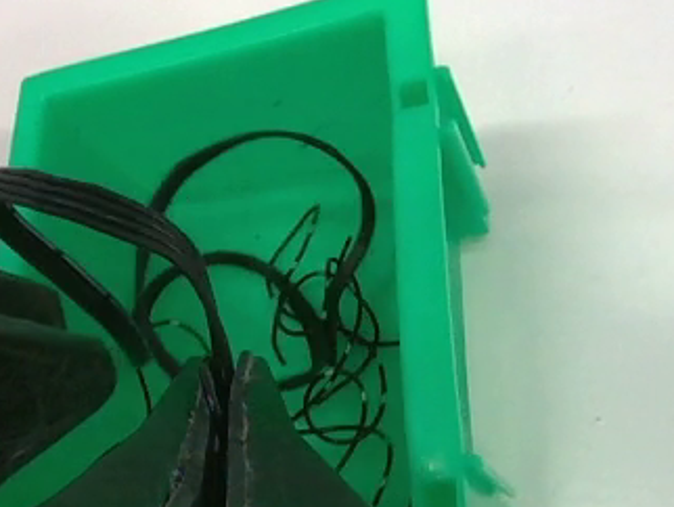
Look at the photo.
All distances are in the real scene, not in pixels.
Input: Any idea how far the spot at pixel (x=220, y=432) is from the spot at pixel (x=645, y=28)?
Output: 21.3 cm
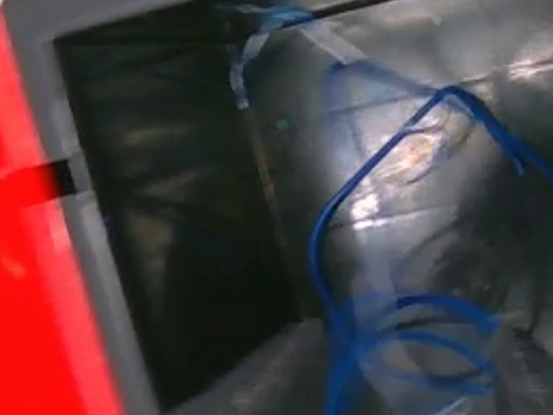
Input: Any idea how far the spot at pixel (x=95, y=162) is from the spot at pixel (x=252, y=151)?
Output: 7.2 cm
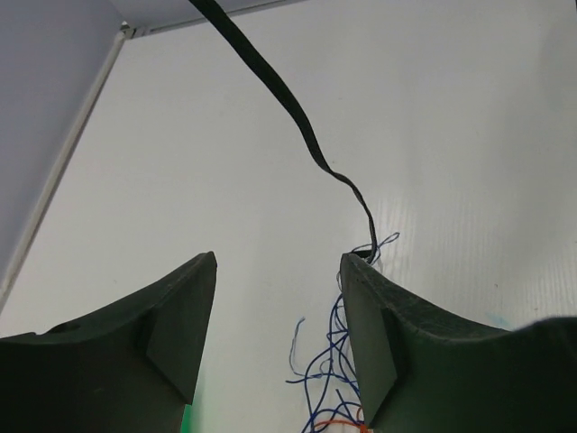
Input: Any idea how far the spot at pixel (x=95, y=31) is from the spot at pixel (x=152, y=32)?
Output: 10.5 cm
